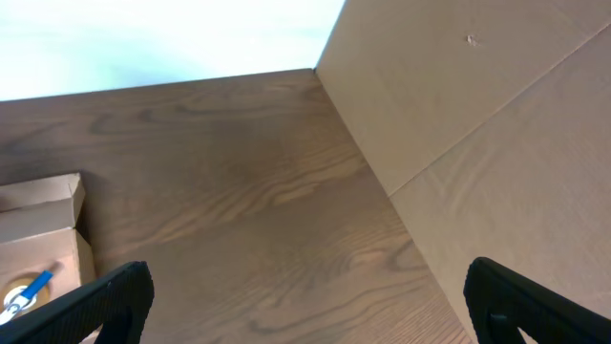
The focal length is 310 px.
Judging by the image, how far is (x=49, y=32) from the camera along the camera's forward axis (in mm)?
504

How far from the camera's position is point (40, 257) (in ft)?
1.436

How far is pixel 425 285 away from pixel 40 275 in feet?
2.258

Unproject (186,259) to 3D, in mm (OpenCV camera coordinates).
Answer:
(-202, 155, 538)

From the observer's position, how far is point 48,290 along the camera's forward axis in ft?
1.475

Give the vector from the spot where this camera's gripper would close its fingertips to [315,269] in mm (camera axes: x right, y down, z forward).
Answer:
(25, 159, 509)

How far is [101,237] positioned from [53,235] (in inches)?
4.30

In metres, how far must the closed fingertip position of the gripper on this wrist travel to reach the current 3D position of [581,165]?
0.478

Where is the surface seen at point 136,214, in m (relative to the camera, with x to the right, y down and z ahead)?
(-0.295, 0.078, 0.548)

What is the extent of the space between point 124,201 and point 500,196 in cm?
64.6

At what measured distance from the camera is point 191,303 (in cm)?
50.8

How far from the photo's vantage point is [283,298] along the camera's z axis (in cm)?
55.9

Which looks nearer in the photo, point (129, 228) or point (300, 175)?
point (129, 228)

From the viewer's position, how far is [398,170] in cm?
69.4

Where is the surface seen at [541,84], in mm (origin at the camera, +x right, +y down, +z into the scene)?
(324, -117, 416)

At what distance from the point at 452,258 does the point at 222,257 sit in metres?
0.452

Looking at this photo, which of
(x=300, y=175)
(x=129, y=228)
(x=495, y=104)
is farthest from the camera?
(x=300, y=175)

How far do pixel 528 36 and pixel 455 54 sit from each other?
0.108 meters

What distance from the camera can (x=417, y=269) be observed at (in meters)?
0.678

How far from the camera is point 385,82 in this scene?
26.16 inches

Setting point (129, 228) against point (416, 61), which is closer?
point (129, 228)

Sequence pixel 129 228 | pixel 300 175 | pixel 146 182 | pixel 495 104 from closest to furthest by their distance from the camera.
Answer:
1. pixel 495 104
2. pixel 129 228
3. pixel 146 182
4. pixel 300 175

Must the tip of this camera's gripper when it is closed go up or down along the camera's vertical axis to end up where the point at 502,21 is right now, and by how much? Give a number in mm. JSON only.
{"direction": "up", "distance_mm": 248}

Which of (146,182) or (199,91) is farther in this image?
(199,91)

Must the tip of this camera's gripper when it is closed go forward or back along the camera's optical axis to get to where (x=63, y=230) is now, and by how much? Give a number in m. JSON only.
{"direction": "forward", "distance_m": 0.318}

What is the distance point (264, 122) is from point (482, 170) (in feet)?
1.527

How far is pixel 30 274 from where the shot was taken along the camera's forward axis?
454 millimetres
